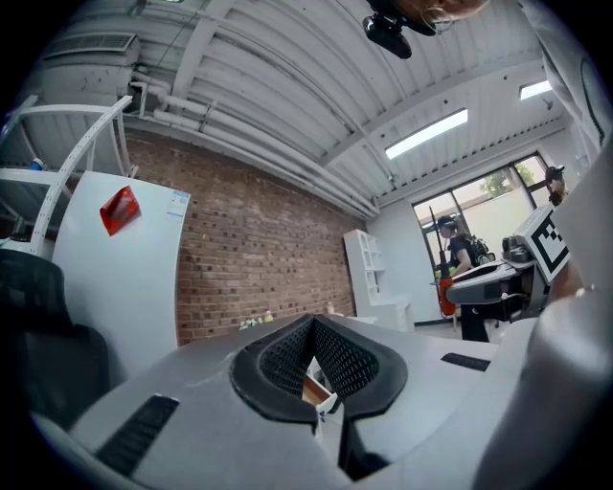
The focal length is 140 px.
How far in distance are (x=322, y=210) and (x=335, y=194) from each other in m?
0.35

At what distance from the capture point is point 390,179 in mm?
1945

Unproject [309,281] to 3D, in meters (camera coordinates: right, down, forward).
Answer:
(0.010, 0.434, 1.611)

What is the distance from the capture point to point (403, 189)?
2.65 metres

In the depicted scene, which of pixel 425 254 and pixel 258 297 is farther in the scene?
pixel 425 254

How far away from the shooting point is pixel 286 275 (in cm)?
143.1

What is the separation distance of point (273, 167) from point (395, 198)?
8.460 feet

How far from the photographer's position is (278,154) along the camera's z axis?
1495mm

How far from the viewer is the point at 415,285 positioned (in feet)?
7.57

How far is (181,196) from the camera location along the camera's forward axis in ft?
1.50

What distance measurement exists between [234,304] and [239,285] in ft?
0.52

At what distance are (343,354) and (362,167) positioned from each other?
2.62 meters

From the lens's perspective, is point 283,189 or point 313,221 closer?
point 283,189

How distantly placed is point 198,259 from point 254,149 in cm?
117.3

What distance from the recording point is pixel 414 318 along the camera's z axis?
7.158 ft

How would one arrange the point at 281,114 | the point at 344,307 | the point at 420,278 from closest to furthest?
1. the point at 281,114
2. the point at 344,307
3. the point at 420,278

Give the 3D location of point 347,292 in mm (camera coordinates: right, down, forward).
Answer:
(559, 715, 2025)

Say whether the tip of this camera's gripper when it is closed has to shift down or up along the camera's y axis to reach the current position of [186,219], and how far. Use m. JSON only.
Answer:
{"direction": "up", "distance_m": 0.240}

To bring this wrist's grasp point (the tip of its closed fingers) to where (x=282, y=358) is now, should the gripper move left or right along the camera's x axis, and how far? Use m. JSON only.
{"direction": "left", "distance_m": 0.024}

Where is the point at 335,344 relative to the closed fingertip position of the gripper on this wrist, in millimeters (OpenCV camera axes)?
(8, 8, -33)

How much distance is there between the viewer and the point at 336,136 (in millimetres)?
1629

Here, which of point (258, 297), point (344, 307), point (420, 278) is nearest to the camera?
point (258, 297)

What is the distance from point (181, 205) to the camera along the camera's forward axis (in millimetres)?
453

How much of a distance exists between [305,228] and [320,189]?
27.39 inches

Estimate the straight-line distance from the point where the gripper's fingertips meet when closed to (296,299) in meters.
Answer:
1.41

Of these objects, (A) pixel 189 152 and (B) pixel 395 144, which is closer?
(A) pixel 189 152

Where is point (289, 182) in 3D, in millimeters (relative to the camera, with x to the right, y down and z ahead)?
(-264, -845, 1892)
